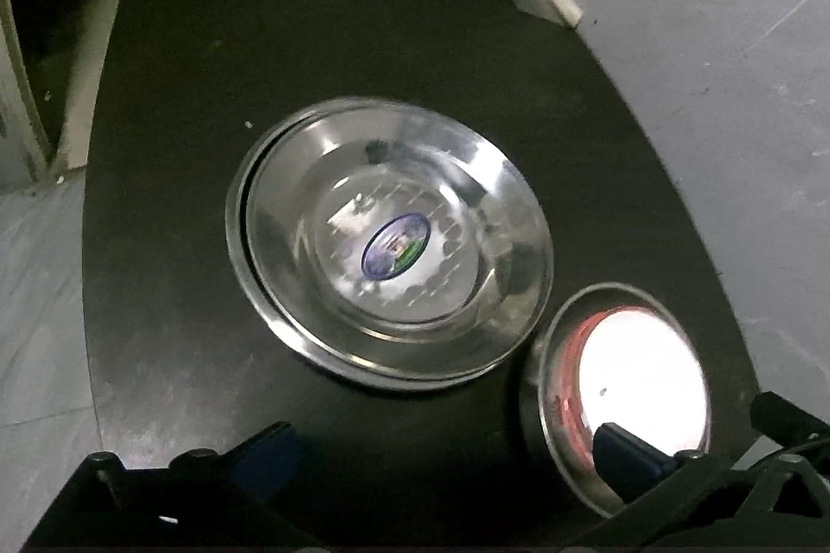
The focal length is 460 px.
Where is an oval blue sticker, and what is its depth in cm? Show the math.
Location: (389, 245)
Opposite edges: (378, 231), (413, 263)
Span in the image = √((413 - 378)² + (263 - 231)²) = 47 px
Real span ≈ 2.5 cm
Distance = focal length · real span / span in the image = 460 · 2.5 / 47 = 24.5 cm
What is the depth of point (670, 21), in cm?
35.2
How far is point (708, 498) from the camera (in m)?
0.077
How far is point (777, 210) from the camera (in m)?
0.317
